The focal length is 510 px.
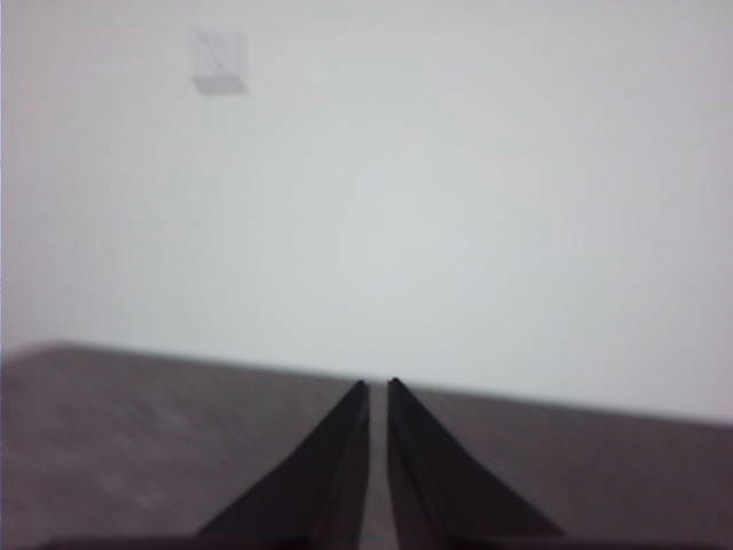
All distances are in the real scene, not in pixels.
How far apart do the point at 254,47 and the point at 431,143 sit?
29.6cm

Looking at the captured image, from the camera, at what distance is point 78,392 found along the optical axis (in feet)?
2.478

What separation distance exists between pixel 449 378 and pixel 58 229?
727 millimetres

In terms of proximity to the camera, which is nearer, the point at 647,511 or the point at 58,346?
the point at 647,511

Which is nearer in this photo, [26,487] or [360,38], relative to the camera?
[26,487]

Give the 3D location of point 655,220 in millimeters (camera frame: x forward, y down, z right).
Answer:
(654, -67, 353)

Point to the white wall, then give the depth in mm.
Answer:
[458,172], 707 mm

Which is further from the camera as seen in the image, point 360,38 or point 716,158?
point 360,38

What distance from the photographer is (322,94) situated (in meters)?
0.738

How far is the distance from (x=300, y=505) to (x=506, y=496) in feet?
0.096

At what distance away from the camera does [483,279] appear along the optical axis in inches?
28.63

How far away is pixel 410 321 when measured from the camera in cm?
77.2

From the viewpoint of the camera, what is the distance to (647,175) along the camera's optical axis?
646 millimetres

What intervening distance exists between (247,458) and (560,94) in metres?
0.582

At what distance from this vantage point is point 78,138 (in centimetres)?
86.9

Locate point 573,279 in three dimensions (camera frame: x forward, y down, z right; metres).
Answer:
(0.694, 0.008, 0.265)

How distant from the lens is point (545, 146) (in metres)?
0.670

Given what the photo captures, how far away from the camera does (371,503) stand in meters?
0.516
